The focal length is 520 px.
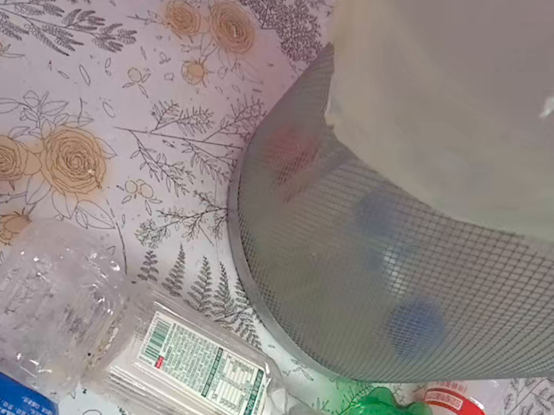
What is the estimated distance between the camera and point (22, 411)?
0.207m

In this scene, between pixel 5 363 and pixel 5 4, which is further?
pixel 5 4

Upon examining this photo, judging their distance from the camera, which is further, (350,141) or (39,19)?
(39,19)

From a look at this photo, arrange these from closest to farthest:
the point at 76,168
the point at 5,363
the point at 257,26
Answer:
the point at 5,363 → the point at 76,168 → the point at 257,26

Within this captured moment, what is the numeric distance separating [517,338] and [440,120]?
0.383 ft

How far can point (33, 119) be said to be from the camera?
318 mm

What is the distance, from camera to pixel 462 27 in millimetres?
165

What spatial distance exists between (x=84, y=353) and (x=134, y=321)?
29 mm

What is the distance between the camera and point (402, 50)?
181 mm

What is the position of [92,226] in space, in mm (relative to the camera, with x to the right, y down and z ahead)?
(-115, 12, 317)

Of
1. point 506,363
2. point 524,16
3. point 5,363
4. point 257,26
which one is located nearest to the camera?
point 524,16

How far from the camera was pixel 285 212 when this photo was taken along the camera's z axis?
318 millimetres

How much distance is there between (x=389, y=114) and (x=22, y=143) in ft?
0.736

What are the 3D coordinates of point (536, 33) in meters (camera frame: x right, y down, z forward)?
(0.065, -0.039, 0.151)

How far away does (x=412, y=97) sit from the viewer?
18.1cm

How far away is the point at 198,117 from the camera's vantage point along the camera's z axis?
0.388m

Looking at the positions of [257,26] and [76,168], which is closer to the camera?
[76,168]

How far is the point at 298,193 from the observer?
309mm

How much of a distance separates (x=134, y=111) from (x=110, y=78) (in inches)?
0.96

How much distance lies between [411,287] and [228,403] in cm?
10.9

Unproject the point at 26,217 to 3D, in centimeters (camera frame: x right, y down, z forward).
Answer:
(-14.7, 0.6, 29.6)

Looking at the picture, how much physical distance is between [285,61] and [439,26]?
0.963ft

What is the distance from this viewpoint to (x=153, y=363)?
249mm
